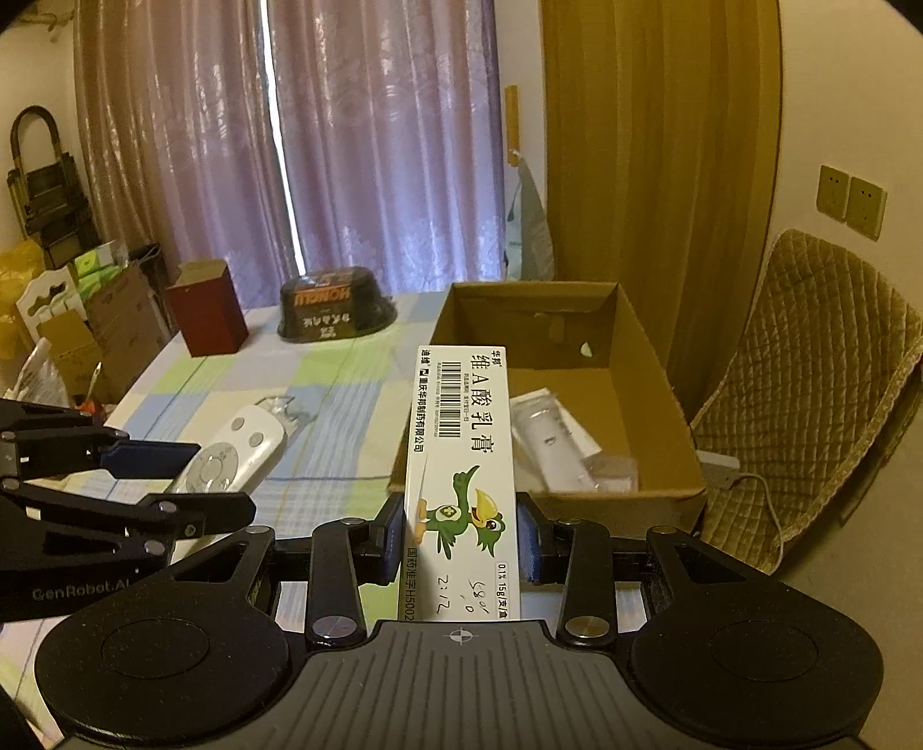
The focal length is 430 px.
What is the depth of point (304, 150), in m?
1.324
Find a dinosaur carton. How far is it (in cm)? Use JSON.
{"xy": [460, 571], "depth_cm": 11.7}
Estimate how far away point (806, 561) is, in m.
0.607
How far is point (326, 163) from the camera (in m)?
1.362
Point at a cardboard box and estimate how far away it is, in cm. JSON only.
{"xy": [616, 392], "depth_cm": 52.4}
